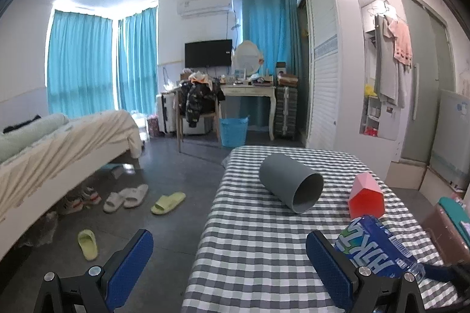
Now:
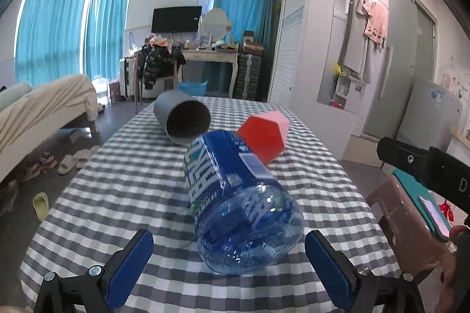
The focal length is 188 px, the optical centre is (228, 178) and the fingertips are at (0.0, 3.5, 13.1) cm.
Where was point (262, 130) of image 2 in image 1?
[370, 199]
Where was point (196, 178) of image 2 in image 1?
[365, 261]
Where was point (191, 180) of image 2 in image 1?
[358, 262]
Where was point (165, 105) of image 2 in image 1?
[281, 175]
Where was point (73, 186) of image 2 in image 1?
[207, 269]
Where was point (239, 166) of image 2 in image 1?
[395, 250]
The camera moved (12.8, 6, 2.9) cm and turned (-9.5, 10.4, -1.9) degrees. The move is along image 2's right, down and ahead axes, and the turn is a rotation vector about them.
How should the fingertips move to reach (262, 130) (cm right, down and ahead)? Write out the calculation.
In image 1: (370, 199)
Lens distortion: too large to triangulate
Depth by eye ≈ 23.2 cm
Right of the camera ≈ 4.3 cm
Down from the camera ≈ -6.2 cm
From the fingertips = (right, down, depth) − fingertips = (4.3, -6.2, 23.2) − (0.0, 3.5, 13.1) = (4.3, -9.7, 10.1) cm
Would the fingertips close on that exact spot? no
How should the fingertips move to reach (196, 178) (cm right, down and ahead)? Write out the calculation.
In image 1: (365, 261)
Lens distortion: too large to triangulate
Depth by eye ≈ 13.2 cm
Right of the camera = (x − centre x) × depth ÷ focal length = (196 − 228) × 13.2 ÷ 188 = -2.2 cm
Down from the camera = (y − centre y) × depth ÷ focal length = (178 − 178) × 13.2 ÷ 188 = 0.0 cm
From the fingertips = (right, down, depth) − fingertips = (-2.2, 0.0, 13.2) − (0.0, 3.5, 13.1) = (-2.2, -3.5, 0.1) cm
Would the fingertips close on that exact spot? no
